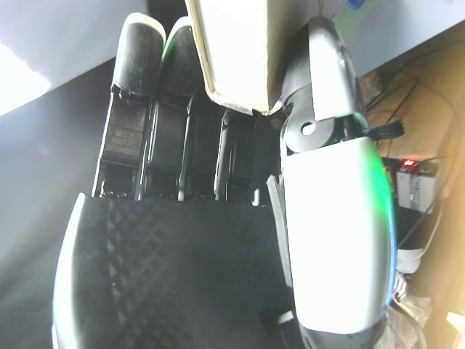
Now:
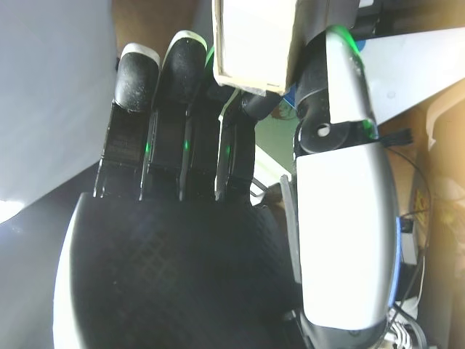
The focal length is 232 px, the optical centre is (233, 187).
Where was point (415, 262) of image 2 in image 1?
[430, 211]
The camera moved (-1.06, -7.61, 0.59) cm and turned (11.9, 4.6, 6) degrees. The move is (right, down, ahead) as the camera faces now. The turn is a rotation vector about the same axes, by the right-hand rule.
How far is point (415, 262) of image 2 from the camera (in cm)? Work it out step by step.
In image 1: (430, 211)
Lens distortion: too large to triangulate
Estimated depth ~ 66.1 cm
